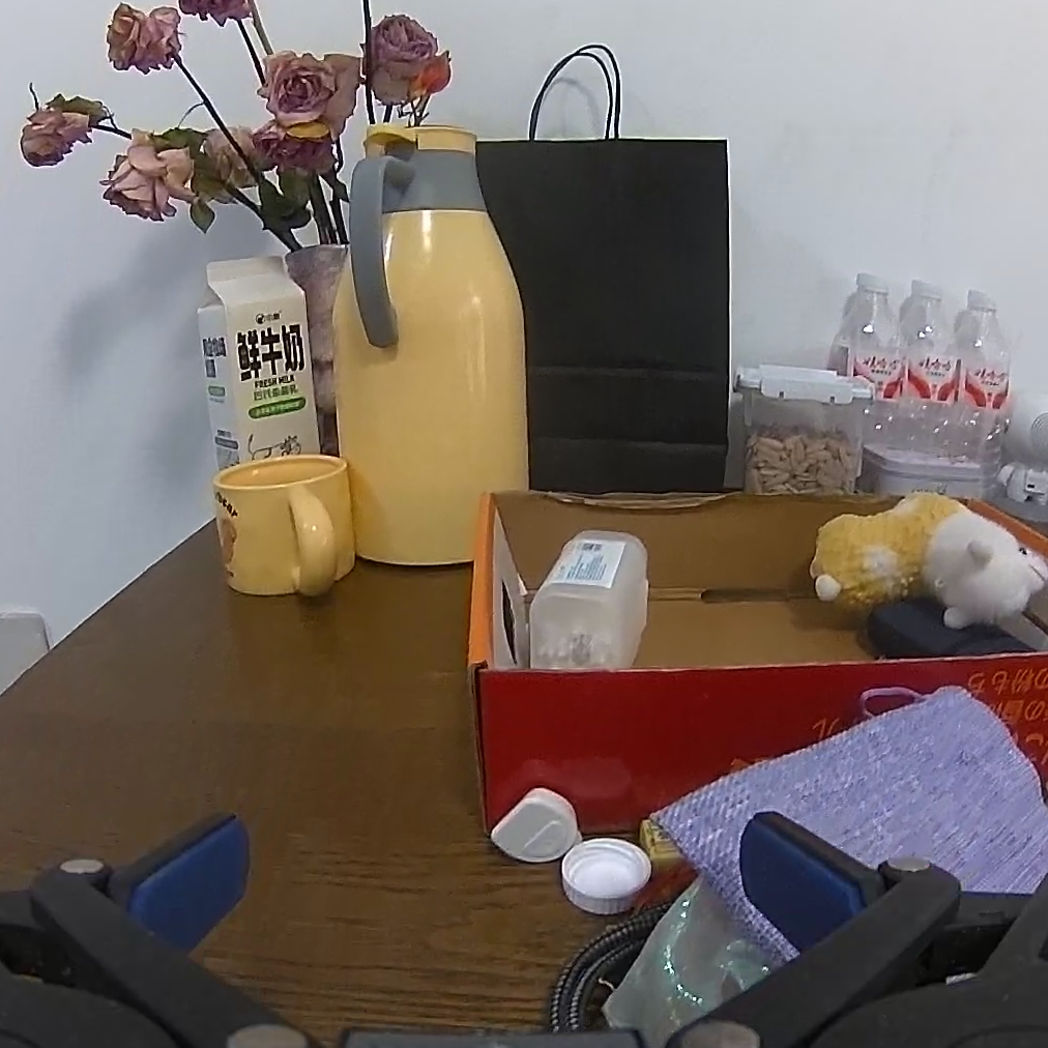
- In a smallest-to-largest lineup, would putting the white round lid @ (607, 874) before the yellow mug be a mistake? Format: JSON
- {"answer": "no"}
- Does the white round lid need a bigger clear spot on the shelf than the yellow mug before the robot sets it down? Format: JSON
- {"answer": "no"}
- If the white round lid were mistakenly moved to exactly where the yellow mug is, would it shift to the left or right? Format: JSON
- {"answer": "left"}
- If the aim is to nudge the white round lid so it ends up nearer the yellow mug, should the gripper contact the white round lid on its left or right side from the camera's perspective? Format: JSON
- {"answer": "right"}
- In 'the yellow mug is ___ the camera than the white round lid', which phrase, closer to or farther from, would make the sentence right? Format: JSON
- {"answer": "farther from"}
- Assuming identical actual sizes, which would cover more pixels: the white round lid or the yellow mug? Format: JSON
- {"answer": "the white round lid"}
